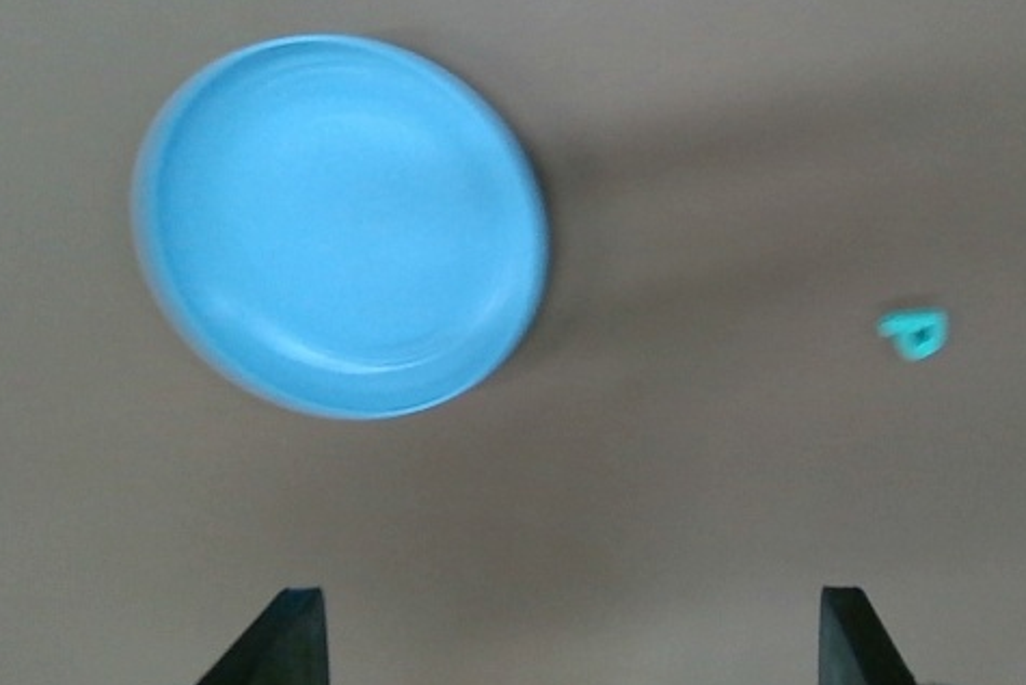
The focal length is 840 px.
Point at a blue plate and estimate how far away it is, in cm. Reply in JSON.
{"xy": [342, 215], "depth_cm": 42.7}
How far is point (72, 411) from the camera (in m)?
0.469
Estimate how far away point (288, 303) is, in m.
0.441
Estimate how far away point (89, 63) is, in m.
0.407
